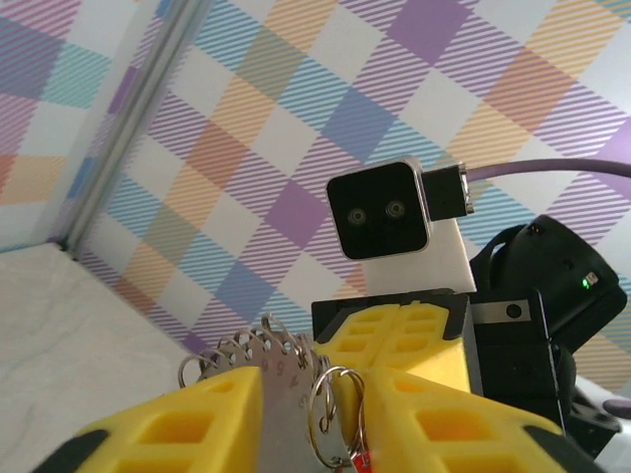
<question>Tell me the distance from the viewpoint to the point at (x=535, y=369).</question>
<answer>6.1 inches</answer>
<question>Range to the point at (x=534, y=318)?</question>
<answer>6.4 inches</answer>
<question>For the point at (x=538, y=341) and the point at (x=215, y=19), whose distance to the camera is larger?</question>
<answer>the point at (x=215, y=19)</answer>
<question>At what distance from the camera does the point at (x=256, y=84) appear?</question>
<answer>25.6 inches</answer>
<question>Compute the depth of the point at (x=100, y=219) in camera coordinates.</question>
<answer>29.7 inches</answer>
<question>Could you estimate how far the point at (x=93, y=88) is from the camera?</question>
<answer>23.5 inches</answer>
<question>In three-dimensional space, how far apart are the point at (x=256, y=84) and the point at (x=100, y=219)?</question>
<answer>15.7 inches</answer>
